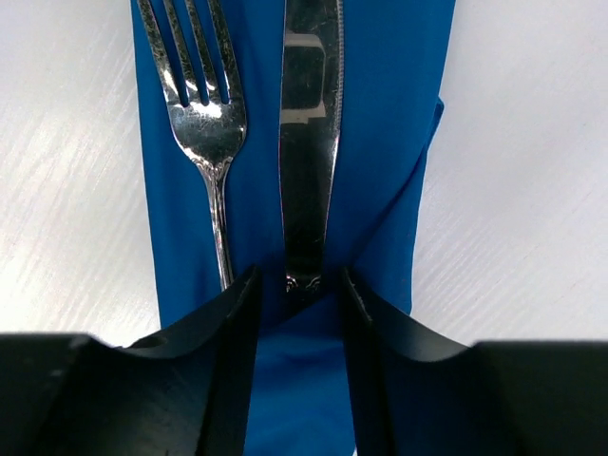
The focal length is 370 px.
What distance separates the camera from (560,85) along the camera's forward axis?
13.7cm

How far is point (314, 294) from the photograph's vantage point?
0.151m

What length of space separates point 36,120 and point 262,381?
13.4 centimetres

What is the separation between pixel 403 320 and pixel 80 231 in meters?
0.131

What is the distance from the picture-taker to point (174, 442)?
61 millimetres

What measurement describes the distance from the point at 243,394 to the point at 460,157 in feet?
0.378

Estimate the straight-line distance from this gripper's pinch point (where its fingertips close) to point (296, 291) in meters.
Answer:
0.008

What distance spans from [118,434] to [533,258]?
0.558 feet

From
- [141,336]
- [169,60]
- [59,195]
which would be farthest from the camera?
[141,336]

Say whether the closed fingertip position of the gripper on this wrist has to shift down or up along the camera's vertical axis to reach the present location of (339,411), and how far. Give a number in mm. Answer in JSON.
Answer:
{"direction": "down", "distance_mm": 65}

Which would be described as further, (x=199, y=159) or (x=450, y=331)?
(x=450, y=331)

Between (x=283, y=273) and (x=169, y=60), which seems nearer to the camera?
(x=169, y=60)

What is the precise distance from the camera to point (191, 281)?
149 millimetres

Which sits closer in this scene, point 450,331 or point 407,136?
point 407,136

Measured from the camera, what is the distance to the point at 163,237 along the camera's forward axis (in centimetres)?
14.2

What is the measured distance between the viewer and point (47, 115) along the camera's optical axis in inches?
5.27

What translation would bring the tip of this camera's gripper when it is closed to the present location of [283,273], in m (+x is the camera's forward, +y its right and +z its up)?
(0.000, -0.006, 0.000)

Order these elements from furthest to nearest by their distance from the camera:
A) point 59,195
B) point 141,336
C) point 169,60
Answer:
point 141,336 → point 59,195 → point 169,60

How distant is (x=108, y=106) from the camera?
0.438ft

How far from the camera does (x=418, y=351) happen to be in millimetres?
70

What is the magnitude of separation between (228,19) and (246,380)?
0.115 metres

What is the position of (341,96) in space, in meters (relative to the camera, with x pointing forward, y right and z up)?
(0.129, 0.013, 0.046)

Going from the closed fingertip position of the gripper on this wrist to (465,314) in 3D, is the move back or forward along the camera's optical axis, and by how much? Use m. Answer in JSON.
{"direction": "forward", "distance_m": 0.021}

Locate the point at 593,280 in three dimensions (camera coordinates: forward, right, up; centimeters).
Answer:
(16.6, 13.0, -2.4)

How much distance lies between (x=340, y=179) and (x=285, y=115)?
3.0 cm

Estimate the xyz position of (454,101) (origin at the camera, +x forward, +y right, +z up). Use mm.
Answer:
(138, 55, 47)

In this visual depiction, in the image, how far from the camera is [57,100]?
0.433 feet
